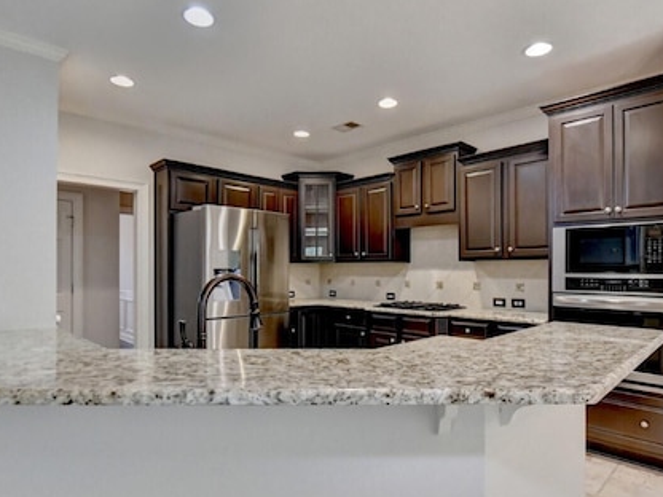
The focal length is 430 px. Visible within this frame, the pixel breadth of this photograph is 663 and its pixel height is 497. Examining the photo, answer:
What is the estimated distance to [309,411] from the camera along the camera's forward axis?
42.0 inches

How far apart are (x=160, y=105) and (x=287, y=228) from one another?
1567 mm

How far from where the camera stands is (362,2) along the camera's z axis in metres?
2.16

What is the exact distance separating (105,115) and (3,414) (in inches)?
127

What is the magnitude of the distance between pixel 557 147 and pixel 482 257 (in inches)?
41.2

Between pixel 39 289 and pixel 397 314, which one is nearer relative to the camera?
pixel 39 289

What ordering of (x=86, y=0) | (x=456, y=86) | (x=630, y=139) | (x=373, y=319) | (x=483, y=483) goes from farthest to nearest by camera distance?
(x=373, y=319), (x=456, y=86), (x=630, y=139), (x=86, y=0), (x=483, y=483)

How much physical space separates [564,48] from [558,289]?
151cm

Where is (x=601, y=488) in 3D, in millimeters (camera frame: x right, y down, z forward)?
(1502, 1338, 2398)

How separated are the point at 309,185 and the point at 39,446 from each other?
3986 millimetres

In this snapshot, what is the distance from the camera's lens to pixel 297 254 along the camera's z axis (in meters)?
4.75

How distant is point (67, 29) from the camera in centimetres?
237

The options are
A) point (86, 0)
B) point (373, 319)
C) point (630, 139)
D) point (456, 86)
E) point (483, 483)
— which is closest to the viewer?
point (483, 483)

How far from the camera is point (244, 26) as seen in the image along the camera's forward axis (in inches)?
93.5

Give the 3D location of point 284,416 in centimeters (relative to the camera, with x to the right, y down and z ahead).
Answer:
(-12, 42, 107)

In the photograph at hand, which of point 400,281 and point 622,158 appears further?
point 400,281

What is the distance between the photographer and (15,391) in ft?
2.62

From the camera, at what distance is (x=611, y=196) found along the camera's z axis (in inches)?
107

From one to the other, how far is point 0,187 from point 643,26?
3643 millimetres

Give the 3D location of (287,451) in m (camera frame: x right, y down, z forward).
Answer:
(-0.11, 0.51, 1.07)

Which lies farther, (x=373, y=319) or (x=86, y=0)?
(x=373, y=319)

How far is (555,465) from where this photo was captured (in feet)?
5.04

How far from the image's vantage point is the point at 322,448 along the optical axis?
107cm
